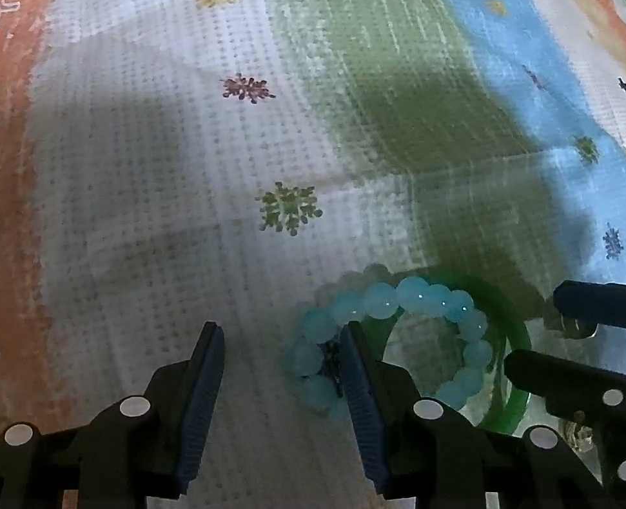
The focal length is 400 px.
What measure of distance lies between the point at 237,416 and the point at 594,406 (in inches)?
4.52

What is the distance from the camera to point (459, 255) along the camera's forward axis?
0.152 meters

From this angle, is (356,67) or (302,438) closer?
(302,438)

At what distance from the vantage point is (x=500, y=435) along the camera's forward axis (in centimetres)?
7.6

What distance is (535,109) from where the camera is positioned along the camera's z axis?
7.74 inches

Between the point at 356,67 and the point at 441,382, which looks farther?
the point at 356,67

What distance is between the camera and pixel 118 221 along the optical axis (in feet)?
0.397

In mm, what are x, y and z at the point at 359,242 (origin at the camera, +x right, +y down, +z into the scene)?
(17, -4, 142)

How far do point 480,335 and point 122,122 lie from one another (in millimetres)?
158

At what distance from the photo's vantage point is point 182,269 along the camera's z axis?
4.84 inches

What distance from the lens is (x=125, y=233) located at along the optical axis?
0.121 metres

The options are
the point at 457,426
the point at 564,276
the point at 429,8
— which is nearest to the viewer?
the point at 457,426

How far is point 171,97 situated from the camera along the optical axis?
0.140 meters

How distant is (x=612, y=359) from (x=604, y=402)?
0.334ft

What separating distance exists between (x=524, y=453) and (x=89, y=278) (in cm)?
13.0

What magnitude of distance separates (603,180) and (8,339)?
308 mm

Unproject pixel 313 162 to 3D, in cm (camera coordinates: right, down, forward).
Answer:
(0.0, -3.4, 14.6)

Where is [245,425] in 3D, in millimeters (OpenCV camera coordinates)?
(-20, 54, 115)

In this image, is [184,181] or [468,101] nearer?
[184,181]

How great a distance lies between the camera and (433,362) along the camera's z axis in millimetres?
137

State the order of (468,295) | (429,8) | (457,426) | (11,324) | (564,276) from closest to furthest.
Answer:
(457,426) < (11,324) < (468,295) < (564,276) < (429,8)

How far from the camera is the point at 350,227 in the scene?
0.466 feet

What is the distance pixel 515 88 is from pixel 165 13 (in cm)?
19.4
